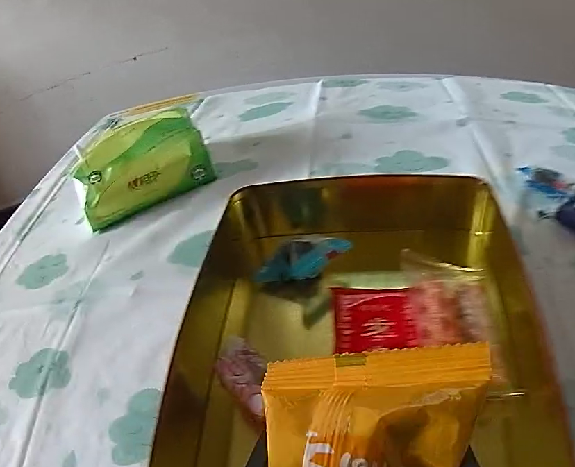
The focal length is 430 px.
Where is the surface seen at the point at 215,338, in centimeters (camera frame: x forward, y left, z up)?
(24.3, 4.3, -6.0)

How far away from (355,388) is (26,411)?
0.279 m

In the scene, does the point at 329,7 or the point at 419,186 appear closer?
the point at 419,186

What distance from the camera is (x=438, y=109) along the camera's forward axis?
1.574 feet

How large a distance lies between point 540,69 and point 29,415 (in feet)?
4.557

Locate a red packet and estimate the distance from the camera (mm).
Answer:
(378,320), 235 mm

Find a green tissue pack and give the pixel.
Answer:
[142, 167]

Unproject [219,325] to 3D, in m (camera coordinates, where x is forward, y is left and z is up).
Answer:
(0.251, 0.041, -0.054)

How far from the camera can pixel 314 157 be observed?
421 mm

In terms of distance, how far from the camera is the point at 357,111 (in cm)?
49.7

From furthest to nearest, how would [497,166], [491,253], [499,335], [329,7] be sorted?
[329,7], [497,166], [491,253], [499,335]

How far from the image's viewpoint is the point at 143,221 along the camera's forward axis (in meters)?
0.392

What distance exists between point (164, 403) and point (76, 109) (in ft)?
5.041

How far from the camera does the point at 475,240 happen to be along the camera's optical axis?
0.285 metres

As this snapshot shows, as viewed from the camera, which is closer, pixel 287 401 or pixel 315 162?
pixel 287 401

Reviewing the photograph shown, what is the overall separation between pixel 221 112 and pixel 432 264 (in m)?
0.416

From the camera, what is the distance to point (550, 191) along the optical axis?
30.3 cm

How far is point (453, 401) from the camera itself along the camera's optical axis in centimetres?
8.3

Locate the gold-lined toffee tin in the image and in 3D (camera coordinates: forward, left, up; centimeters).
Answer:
(201,306), at (23.3, 4.9, -3.9)

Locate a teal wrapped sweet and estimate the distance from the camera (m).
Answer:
(301,257), 0.269 m

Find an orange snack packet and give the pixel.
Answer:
(378,446)

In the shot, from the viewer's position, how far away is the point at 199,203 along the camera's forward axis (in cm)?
39.4
